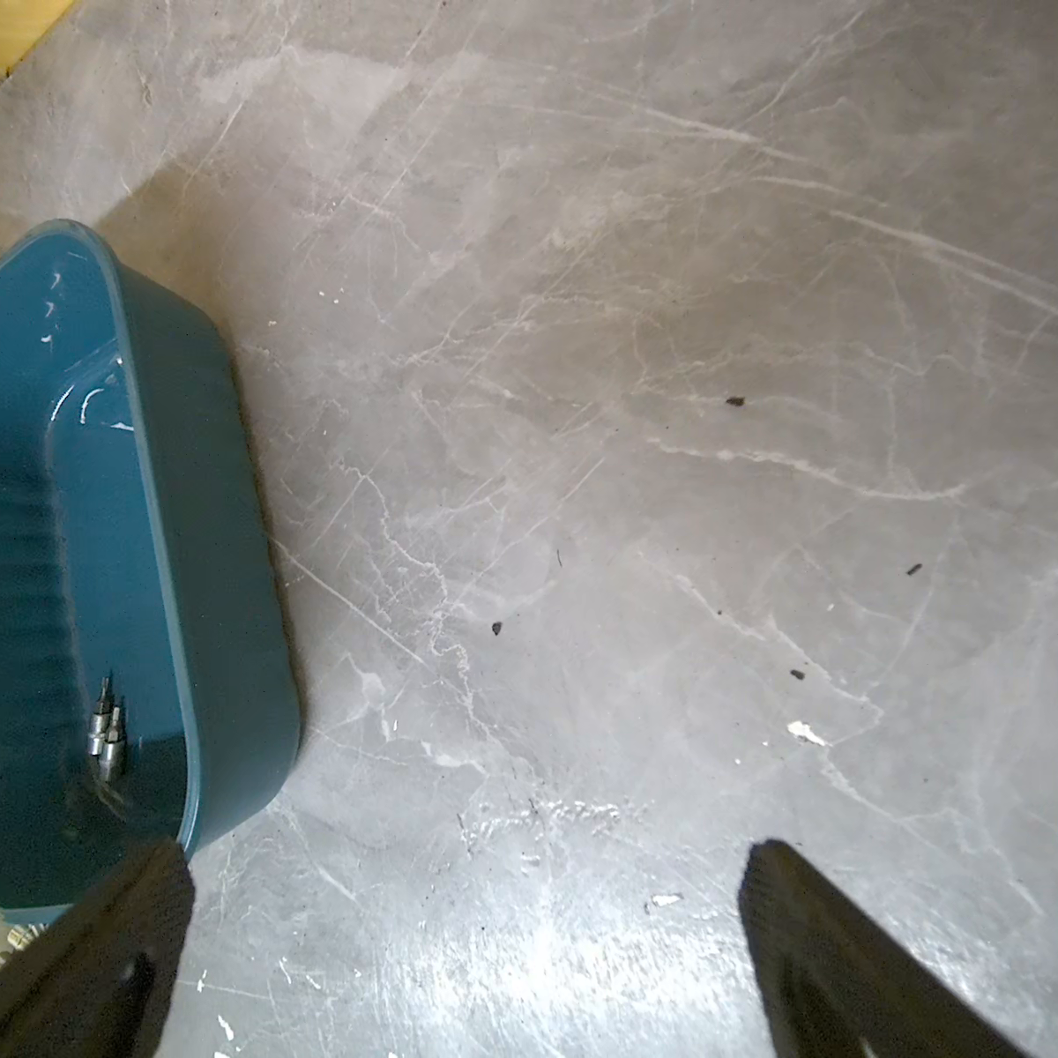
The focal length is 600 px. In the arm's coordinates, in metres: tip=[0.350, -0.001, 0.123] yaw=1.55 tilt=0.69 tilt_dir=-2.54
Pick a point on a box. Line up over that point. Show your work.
Box: pixel (231, 548)
Spot straight below the gripper: (608, 718)
Error right in the image ≈ -0.138 m
Error up in the image ≈ 0.054 m
Image right, in the arm's axes = (cos(yaw), sin(yaw)) = (cos(1.55), sin(1.55)) = (0.021, 1.000)
Image up, in the arm's axes = (-sin(yaw), cos(yaw)) = (-1.000, 0.021)
Move = error right × image right + error up × image up = -0.138 × (0.021, 1.000) + 0.054 × (-1.000, 0.021) = (-0.057, -0.137) m
Target = tip + move = (0.350, -0.001) + (-0.057, -0.137) = (0.293, -0.138) m
Length of the move = √((-0.057)² + (-0.137)²) = 0.148 m
Lined up already (within 0.02 m)? 0.148 ≥ 0.02, so no
